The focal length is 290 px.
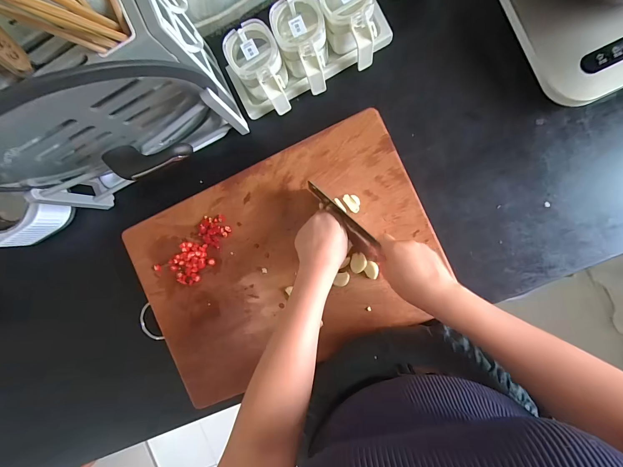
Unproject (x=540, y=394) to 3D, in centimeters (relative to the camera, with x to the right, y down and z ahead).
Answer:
(23.2, 16.3, 29.8)

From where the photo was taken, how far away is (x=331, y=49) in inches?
18.90

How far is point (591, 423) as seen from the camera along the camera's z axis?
0.881 ft

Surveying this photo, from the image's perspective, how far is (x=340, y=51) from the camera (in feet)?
1.58

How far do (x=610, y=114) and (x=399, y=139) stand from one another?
309mm

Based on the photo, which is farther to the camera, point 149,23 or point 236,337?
point 236,337

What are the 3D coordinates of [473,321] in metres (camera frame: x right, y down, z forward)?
(0.179, 0.097, 0.325)

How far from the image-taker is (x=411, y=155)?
1.601 feet

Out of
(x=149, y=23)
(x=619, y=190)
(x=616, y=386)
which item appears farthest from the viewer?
(x=619, y=190)

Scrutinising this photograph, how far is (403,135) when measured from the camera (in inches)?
19.35

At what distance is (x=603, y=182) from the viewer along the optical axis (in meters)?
0.45

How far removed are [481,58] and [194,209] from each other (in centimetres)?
53.9

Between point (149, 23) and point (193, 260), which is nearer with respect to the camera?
point (149, 23)

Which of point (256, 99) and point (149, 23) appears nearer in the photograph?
point (149, 23)

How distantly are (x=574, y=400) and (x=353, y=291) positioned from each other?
27.7 cm

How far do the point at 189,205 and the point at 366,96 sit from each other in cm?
35.5

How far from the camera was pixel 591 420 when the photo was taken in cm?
26.9

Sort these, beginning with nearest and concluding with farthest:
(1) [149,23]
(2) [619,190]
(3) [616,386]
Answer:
(3) [616,386], (1) [149,23], (2) [619,190]

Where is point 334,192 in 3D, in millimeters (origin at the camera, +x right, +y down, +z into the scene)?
(37, -67, 476)

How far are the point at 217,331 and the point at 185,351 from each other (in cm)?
7.1

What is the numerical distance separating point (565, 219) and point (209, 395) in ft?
2.13

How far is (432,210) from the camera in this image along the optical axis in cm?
48.8

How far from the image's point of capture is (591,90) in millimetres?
413
